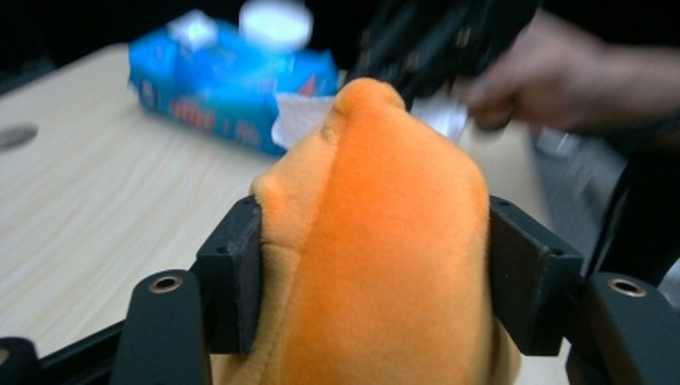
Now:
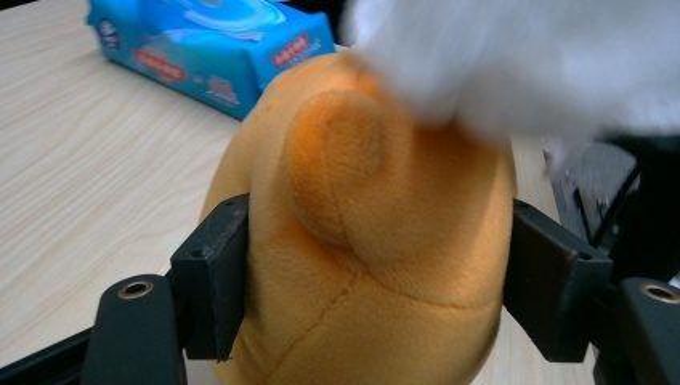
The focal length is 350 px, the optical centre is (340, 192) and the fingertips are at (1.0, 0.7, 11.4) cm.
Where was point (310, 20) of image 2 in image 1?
[319, 61]
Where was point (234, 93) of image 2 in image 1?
[257, 133]
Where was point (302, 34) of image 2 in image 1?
[312, 77]
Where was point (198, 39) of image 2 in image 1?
[224, 90]
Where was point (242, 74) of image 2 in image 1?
[264, 118]
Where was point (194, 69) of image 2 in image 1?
[222, 115]
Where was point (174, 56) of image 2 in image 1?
[204, 105]
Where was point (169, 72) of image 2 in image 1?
[200, 118]
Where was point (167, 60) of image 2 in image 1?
[199, 107]
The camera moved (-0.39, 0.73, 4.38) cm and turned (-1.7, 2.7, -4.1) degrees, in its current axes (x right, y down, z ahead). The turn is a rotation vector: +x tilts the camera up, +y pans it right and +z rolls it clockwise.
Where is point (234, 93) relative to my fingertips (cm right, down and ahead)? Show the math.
Same point in image 1: (257, 133)
Lens distortion: small
Corrected for the turn = (257, 133) rotated by (1.7, -2.7, 4.1) degrees = (244, 115)
Parallax in y = 115 − 93 = 22 px
Pixels from centre = 115 − 192 = -77 px
Depth = (focal length × move down − pixels from centre × move ahead) ÷ parallax = (350 × 0.73 − (-77) × 4.38) ÷ 22 = (255.5 − (-337.26)) ÷ 22 = 592.76 ÷ 22 = 26.9 cm
Right of the camera = (x − centre x) × depth ÷ focal length = (234 − 340) × 26.9 ÷ 350 = -8.1 cm
Down from the camera = (y − centre y) × depth ÷ focal length = (93 − 192) × 26.9 ÷ 350 = -7.6 cm
From the fingertips = (right, down, depth) − fingertips = (-8.1, -7.6, 26.9) − (1.0, 0.7, 11.4) = (-9.1, -8.3, 15.5) cm
Is that point where the fingertips would close? no
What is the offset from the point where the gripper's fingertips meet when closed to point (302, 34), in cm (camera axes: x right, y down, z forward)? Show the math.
Same point in image 1: (312, 77)
Lens distortion: small
Corrected for the turn = (312, 77) rotated by (1.7, -2.7, 4.1) degrees = (304, 63)
Parallax in y = 63 − 34 = 29 px
Pixels from centre = 63 − 192 = -129 px
Depth = (focal length × move down − pixels from centre × move ahead) ÷ parallax = (350 × 0.73 − (-129) × 4.38) ÷ 29 = (255.5 − (-565.02)) ÷ 29 = 820.52 ÷ 29 = 28.3 cm
Right of the camera = (x − centre x) × depth ÷ focal length = (302 − 340) × 28.3 ÷ 350 = -3.1 cm
Down from the camera = (y − centre y) × depth ÷ focal length = (34 − 192) × 28.3 ÷ 350 = -12.8 cm
From the fingertips = (right, down, depth) − fingertips = (-3.1, -12.8, 28.3) − (1.0, 0.7, 11.4) = (-4.1, -13.5, 16.9) cm
Is that point where the fingertips would close? no
